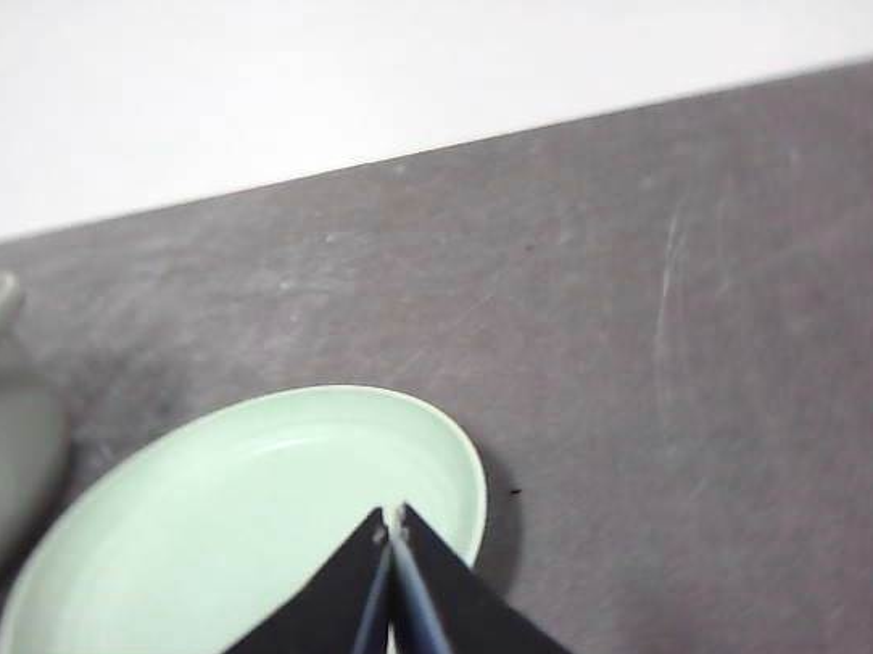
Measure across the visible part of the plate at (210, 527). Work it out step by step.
Actual size: about 20.2 cm
Edges: (4, 613), (469, 440)
Size in the image = sqrt((469 - 4)^2 + (613 - 440)^2) = 496 px
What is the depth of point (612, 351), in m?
0.379
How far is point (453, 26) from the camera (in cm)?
70.9
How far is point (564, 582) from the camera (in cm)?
26.7
